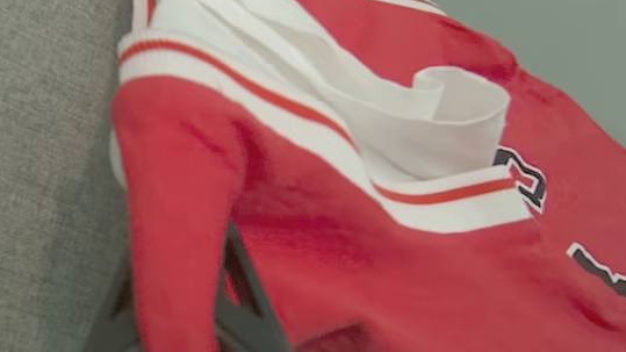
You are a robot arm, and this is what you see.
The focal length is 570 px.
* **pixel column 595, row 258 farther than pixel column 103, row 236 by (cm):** 15.3
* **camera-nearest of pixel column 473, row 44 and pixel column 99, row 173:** pixel column 99, row 173
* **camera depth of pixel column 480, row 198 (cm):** 20.1
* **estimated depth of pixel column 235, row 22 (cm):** 15.9
